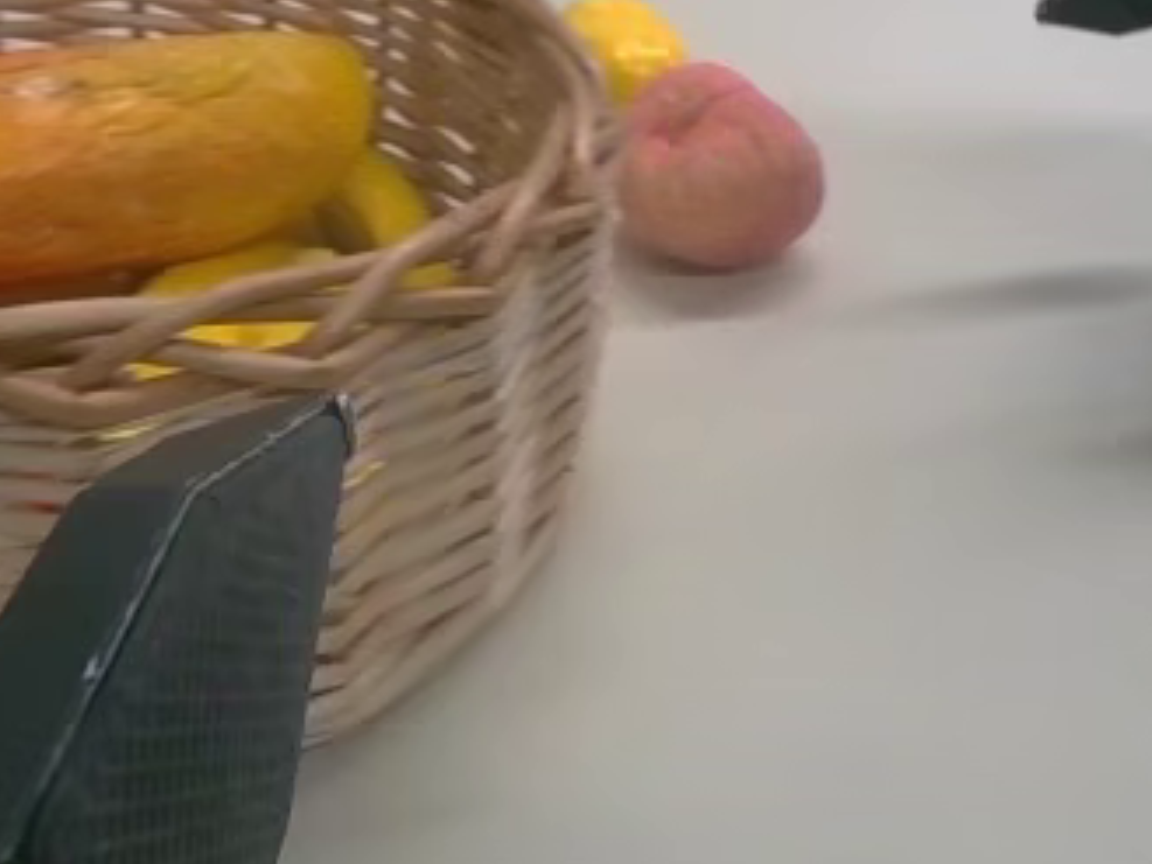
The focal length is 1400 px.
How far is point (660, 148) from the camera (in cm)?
38.7
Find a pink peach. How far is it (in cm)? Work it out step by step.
Pixel: (719, 173)
Endpoints: (721, 68), (721, 267)
Size in pixels = 267 − 68 = 199 px
Actual size ≈ 5.7 cm
Distance = focal length × actual size / size in pixels = 1400 × 5.7 / 199 = 40.1 cm
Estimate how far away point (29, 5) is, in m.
0.33
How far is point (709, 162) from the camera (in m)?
0.38
